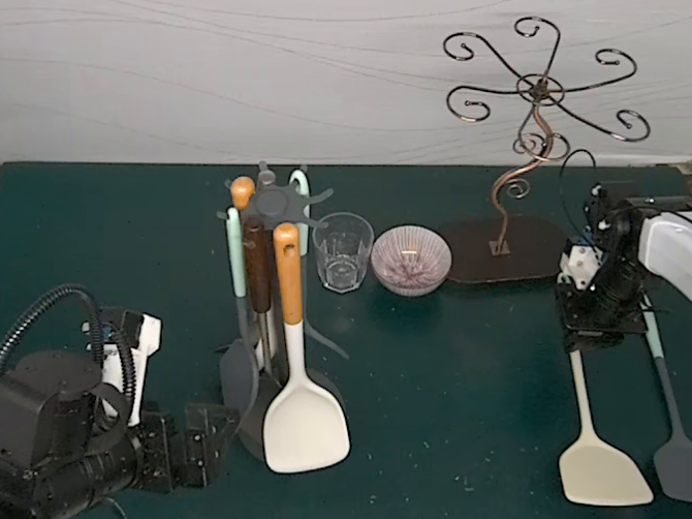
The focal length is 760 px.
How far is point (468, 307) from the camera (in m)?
1.091
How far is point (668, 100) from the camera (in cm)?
116.5
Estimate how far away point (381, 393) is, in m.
0.976
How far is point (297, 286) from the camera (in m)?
0.664
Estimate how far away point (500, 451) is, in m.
0.934
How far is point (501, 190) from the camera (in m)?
1.014
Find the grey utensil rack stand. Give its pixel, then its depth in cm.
(277, 205), 64.8 cm
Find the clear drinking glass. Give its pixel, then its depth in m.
(341, 239), 1.085 m
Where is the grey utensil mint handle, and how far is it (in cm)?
(239, 357), 88.5 cm
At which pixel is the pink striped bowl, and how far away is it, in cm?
(411, 260), 110.1 cm
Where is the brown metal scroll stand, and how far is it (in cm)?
(500, 248), 111.1 cm
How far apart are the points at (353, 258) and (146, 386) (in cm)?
53.0
